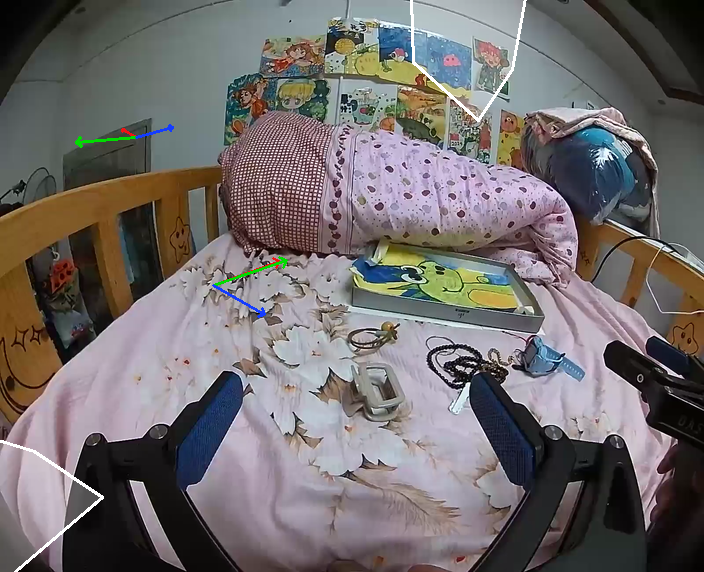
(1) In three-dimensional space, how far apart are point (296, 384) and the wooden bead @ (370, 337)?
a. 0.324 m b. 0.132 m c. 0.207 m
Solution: b. 0.132 m
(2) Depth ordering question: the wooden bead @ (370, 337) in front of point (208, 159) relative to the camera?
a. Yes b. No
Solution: a. Yes
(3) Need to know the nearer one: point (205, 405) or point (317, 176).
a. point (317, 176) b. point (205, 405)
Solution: b. point (205, 405)
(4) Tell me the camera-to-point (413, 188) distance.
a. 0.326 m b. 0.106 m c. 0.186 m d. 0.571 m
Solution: d. 0.571 m
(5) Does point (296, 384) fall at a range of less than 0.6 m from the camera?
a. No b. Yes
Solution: b. Yes
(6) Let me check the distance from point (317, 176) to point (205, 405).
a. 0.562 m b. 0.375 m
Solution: a. 0.562 m
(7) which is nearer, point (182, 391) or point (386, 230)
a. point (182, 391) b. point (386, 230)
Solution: a. point (182, 391)
